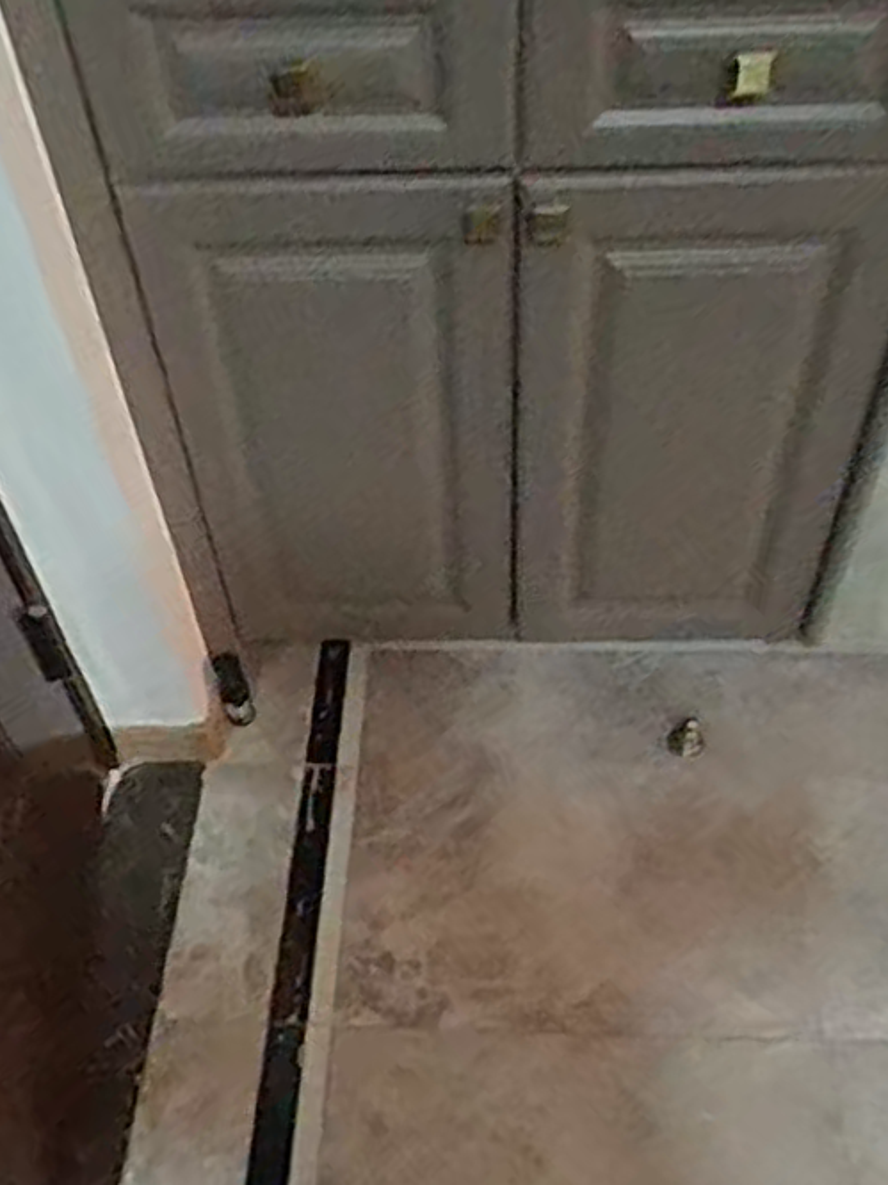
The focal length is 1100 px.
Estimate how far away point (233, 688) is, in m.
1.651
